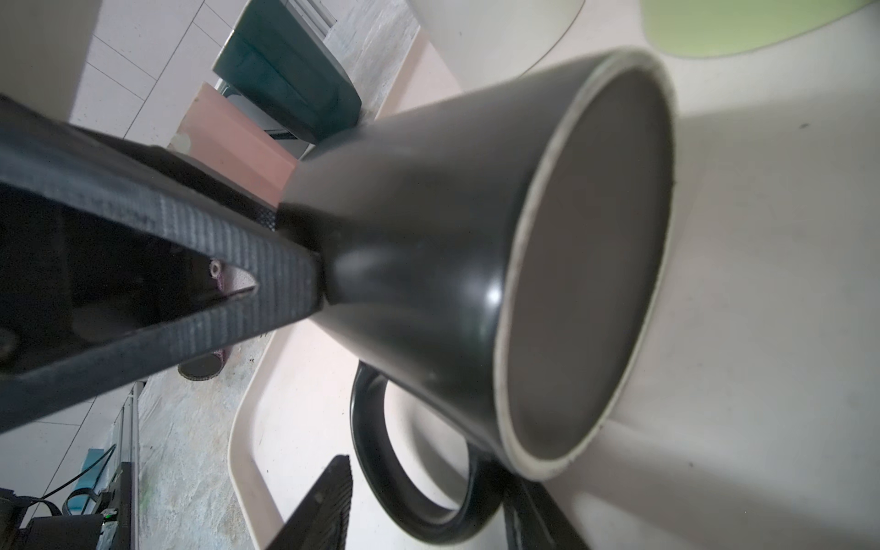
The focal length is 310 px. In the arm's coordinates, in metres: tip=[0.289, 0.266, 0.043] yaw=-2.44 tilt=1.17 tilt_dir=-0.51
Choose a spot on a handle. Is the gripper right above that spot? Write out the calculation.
Handle: pixel (435, 524)
Where the gripper would land: (465, 477)
Gap right in the picture ≈ -0.003 m
Gap up in the picture ≈ -0.012 m
Picture right, in the arm's axes = (cos(yaw), sin(yaw)) = (cos(-2.44), sin(-2.44)) = (-0.764, -0.645)
Picture up, in the arm's axes = (-sin(yaw), cos(yaw)) = (0.645, -0.764)
Move = gap right × picture right + gap up × picture up = -0.003 × (-0.764, -0.645) + (-0.012) × (0.645, -0.764) = (-0.005, 0.011) m
New position = tip + move = (0.289, 0.266) + (-0.005, 0.011) = (0.284, 0.277) m
Length of the move = √((-0.005)² + 0.011²) = 0.012 m
Lined up (within 0.02 m)? 0.012 < 0.02, so yes
